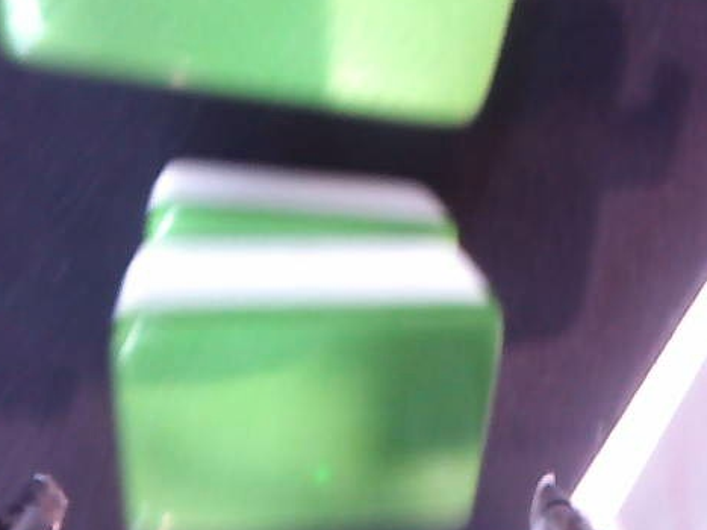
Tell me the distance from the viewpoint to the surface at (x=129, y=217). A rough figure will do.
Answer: around 4 in
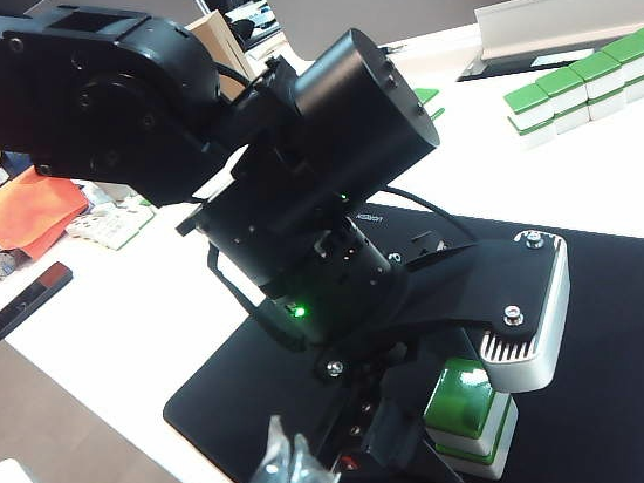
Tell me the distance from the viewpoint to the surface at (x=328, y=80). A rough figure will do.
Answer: around 8 in
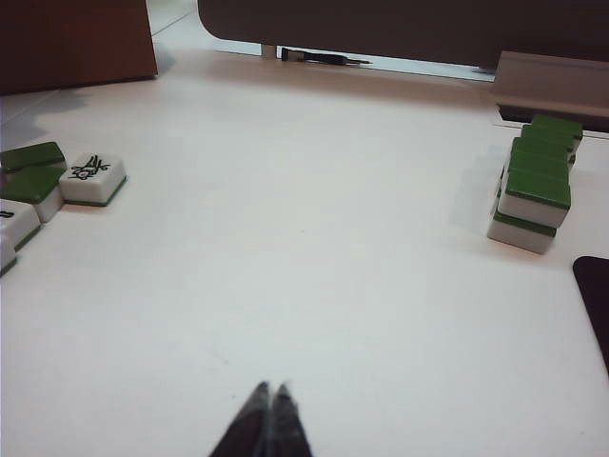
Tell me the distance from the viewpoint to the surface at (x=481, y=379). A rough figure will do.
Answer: around 9 in
